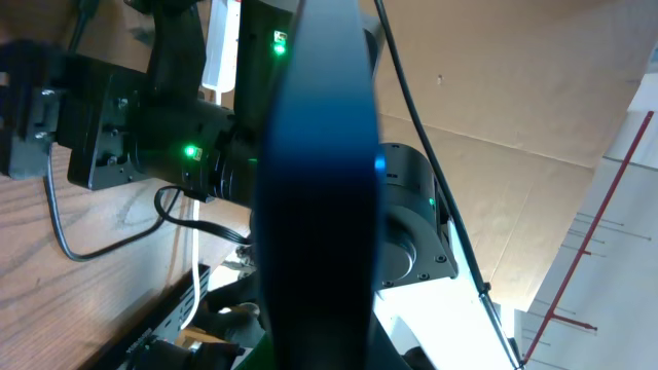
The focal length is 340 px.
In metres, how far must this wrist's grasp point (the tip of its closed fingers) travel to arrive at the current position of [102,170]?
0.157

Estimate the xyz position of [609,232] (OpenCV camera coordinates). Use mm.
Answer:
(2353, 401, 2800)

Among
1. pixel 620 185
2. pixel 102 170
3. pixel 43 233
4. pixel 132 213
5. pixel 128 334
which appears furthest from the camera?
pixel 620 185

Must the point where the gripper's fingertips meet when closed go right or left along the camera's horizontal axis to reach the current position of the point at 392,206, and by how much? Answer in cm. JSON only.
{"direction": "right", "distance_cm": 3.5}

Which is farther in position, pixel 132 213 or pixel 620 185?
pixel 620 185

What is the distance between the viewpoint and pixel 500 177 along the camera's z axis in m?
0.817

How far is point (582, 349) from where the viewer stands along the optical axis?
3100 mm

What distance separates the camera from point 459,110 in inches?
31.30

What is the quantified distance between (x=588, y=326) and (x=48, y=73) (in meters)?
4.041

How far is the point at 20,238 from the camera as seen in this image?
0.252 meters

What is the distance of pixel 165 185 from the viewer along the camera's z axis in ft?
1.406

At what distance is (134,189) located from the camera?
369mm

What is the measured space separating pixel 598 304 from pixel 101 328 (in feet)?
12.528

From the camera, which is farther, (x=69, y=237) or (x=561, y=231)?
(x=561, y=231)

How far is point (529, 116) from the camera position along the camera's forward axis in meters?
0.767

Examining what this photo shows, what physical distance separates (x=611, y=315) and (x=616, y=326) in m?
0.124

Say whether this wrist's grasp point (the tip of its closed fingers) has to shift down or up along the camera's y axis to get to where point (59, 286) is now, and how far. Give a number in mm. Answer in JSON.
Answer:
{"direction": "down", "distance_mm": 58}

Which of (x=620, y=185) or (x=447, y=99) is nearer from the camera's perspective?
(x=447, y=99)

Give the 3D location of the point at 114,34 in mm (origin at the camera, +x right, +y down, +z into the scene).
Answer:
(-188, -131, 286)

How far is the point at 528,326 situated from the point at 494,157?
3179 millimetres

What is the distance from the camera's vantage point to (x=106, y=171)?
0.604 ft

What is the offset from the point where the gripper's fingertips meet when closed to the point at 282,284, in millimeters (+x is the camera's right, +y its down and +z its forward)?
(-7, -18, -41)

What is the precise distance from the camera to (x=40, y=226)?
0.265 m

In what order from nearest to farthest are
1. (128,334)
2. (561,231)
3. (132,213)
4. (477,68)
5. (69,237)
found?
(69,237), (132,213), (128,334), (477,68), (561,231)

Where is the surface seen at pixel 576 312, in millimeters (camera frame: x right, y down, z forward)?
(2244, 1169, 3029)

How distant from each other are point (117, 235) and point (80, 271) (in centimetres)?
5.1

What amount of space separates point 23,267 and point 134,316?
20.8 centimetres
